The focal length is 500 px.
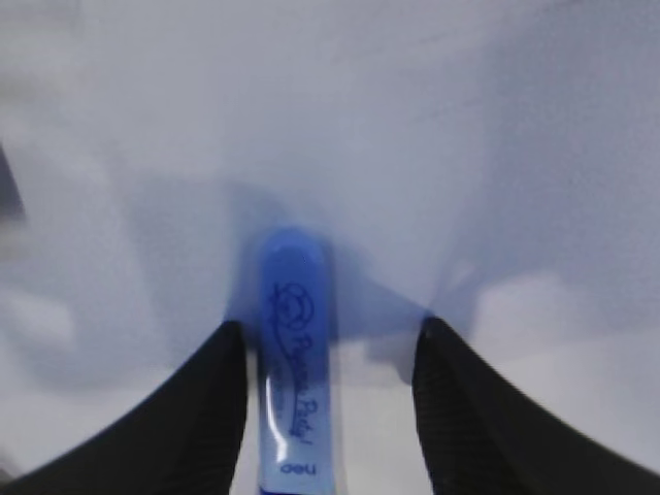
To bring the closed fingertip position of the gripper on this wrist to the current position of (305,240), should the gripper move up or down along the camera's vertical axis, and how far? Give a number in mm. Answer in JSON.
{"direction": "up", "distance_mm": 23}

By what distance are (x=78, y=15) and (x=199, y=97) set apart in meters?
0.025

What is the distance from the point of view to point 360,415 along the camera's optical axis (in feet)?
0.427

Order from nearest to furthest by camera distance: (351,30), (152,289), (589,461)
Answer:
(589,461)
(351,30)
(152,289)

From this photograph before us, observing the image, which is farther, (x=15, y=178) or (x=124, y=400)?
(x=124, y=400)

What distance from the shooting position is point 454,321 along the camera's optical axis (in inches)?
4.70

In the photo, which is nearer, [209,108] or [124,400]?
[209,108]

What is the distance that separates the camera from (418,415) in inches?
4.54

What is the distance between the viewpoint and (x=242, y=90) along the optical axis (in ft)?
0.323

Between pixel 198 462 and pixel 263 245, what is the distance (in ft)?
0.145

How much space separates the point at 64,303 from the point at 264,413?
0.052 metres

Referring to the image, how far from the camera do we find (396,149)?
103mm

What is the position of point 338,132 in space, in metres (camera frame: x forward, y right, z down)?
(0.102, 0.001, -0.019)

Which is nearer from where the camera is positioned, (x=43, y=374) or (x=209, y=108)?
(x=209, y=108)

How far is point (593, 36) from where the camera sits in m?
0.095

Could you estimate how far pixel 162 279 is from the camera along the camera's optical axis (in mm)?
114

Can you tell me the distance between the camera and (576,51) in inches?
3.79

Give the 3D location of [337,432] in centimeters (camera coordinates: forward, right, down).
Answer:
(13.2, 0.1, 5.3)

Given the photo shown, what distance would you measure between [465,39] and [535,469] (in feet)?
0.238

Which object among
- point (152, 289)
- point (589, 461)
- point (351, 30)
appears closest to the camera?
point (589, 461)

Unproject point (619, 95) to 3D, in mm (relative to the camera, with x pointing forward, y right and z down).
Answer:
(99, 56, -26)

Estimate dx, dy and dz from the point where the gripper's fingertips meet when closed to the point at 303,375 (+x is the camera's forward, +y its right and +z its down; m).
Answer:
(-0.008, -0.005, 0.007)

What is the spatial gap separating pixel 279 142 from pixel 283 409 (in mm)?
61

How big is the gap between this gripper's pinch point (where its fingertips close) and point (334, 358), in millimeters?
7

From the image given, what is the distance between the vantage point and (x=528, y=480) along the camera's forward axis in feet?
0.200

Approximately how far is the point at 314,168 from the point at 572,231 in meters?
0.058

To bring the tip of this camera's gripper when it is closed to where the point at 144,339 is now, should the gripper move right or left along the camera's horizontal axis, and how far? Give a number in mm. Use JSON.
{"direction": "left", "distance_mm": 43}
